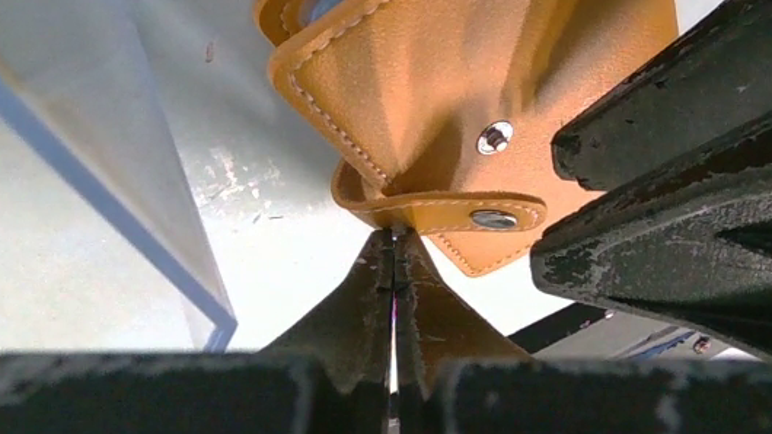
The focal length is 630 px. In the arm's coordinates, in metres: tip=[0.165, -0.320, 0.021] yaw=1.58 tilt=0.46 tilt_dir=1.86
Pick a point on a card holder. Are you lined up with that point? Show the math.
Card holder: pixel (459, 21)
Where the gripper would land: (371, 208)
Gap right in the image ≈ 0.012 m
Gap up in the image ≈ 0.060 m
Image right, in the arm's axes = (cos(yaw), sin(yaw)) = (cos(1.58), sin(1.58)) = (-0.009, 1.000)
Image up, in the arm's axes = (-sin(yaw), cos(yaw)) = (-1.000, -0.009)
Move = gap right * image right + gap up * image up = 0.012 * (-0.009, 1.000) + 0.060 * (-1.000, -0.009) = (-0.060, 0.011) m
Goal = tip + move = (0.165, -0.320) + (-0.060, 0.011) = (0.105, -0.309) m
Length of the move = sqrt((-0.060)^2 + 0.011^2) = 0.061 m
Lined up (within 0.02 m)? 0.061 >= 0.02, so no
